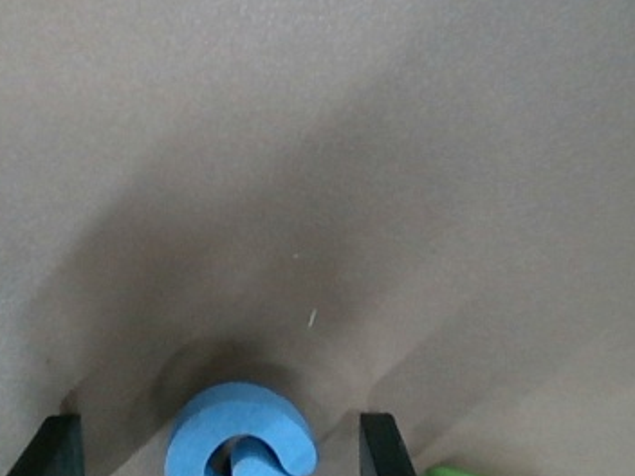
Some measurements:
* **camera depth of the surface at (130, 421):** 15.6 cm
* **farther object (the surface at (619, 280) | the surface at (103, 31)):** the surface at (619, 280)
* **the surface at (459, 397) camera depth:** 16.3 cm
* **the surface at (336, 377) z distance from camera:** 15.8 cm
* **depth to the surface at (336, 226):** 14.9 cm
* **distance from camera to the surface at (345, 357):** 15.7 cm
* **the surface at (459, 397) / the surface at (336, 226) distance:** 4.9 cm
